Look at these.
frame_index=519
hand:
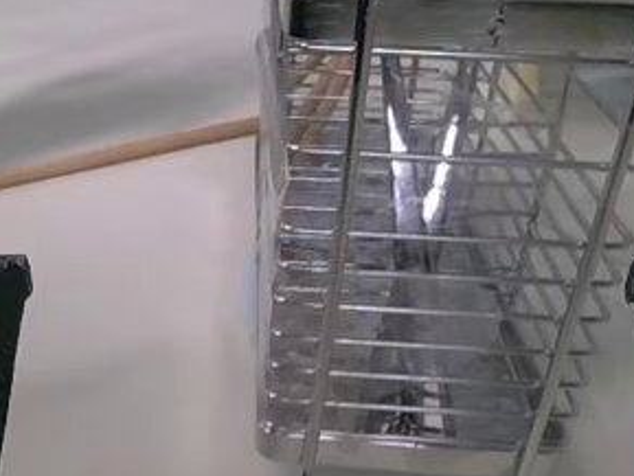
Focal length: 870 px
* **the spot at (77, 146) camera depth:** 17.0 inches
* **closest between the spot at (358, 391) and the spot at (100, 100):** The spot at (358, 391)
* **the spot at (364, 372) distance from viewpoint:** 8.8 inches
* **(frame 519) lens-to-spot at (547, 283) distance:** 8.4 inches
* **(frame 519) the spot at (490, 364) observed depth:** 9.0 inches
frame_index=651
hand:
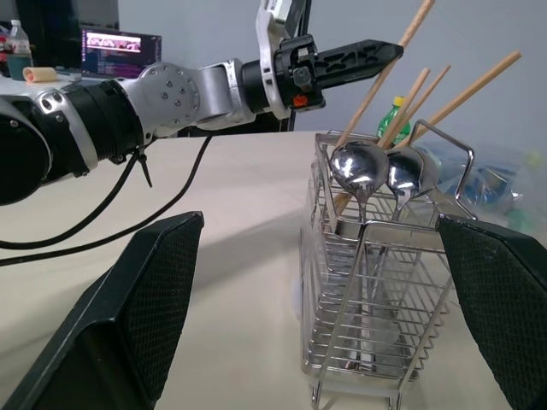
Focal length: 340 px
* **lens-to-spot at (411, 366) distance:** 9.1 inches
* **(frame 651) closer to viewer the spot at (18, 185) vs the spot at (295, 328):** The spot at (18, 185)
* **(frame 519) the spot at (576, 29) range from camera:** 7.0 inches
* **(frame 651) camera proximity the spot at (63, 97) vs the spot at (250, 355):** The spot at (63, 97)
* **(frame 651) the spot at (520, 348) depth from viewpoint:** 2.6 inches
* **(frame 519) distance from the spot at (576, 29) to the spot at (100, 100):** 14.0 inches
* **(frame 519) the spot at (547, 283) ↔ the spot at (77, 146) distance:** 11.3 inches
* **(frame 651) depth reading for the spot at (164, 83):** 10.4 inches
